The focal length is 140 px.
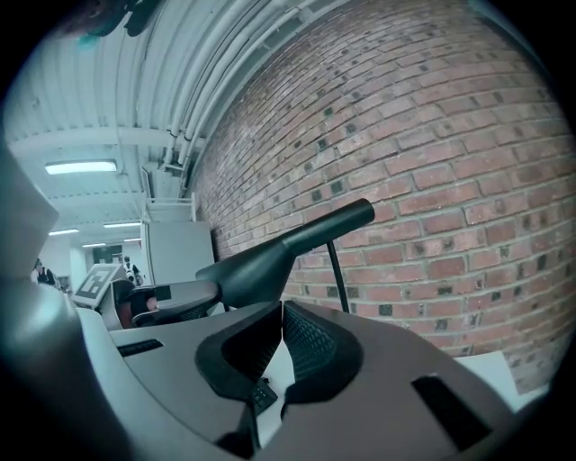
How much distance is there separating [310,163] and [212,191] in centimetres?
104.9

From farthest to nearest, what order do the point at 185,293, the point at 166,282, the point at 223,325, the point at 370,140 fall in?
the point at 166,282
the point at 370,140
the point at 185,293
the point at 223,325

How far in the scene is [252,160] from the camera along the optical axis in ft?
2.334

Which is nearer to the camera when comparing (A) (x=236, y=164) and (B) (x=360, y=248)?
(B) (x=360, y=248)

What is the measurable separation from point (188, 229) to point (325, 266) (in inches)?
40.69

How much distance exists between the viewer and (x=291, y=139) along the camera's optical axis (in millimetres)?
520

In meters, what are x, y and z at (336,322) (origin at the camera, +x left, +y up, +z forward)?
(-0.029, -0.053, 0.068)

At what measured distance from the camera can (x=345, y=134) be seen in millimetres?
372

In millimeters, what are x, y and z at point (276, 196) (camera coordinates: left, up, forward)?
(44, 161, 601)

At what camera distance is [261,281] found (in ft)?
0.491

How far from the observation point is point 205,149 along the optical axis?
53.91 inches

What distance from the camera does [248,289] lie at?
150mm

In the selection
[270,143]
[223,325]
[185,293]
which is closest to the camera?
[223,325]

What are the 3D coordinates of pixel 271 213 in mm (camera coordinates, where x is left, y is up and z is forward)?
(71, 87, 631)

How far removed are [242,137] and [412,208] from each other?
0.988 m

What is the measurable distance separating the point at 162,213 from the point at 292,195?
182.9 centimetres

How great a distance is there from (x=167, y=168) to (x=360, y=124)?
2.315m

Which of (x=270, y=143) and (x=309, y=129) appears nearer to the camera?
(x=309, y=129)

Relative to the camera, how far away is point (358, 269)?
383 mm

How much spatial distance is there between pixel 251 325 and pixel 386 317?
0.459 meters

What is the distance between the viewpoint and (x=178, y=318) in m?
0.111

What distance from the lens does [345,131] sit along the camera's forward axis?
0.370 m

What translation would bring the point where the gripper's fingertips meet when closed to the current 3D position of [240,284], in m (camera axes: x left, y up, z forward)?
(0.047, -0.008, 0.044)

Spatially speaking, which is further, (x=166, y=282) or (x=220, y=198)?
(x=220, y=198)

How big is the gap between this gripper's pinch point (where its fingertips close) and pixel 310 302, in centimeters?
47.1

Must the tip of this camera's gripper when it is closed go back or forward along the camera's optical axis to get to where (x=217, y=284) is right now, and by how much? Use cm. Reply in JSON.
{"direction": "forward", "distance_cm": 5.3}

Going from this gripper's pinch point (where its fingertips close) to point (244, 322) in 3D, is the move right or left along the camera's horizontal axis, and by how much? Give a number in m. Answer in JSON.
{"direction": "left", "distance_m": 0.017}
